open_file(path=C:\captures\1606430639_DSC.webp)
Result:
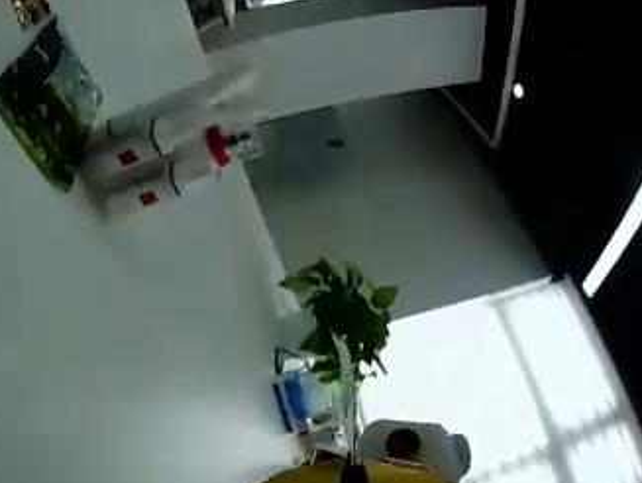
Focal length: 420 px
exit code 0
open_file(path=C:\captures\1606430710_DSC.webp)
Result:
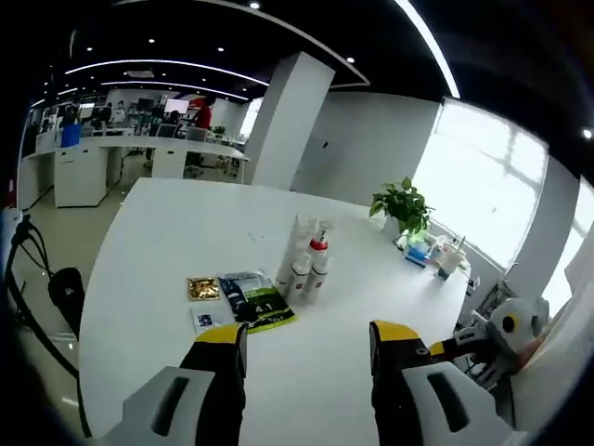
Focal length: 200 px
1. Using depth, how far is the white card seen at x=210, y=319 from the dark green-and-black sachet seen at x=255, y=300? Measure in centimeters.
10
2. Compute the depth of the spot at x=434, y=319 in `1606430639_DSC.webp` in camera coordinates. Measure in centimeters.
266
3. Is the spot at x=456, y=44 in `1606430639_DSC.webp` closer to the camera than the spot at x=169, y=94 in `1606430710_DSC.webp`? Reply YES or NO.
YES.
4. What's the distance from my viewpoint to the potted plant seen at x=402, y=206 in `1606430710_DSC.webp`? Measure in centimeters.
101
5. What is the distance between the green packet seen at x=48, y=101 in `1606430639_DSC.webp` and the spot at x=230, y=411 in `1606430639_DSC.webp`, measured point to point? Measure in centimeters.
47
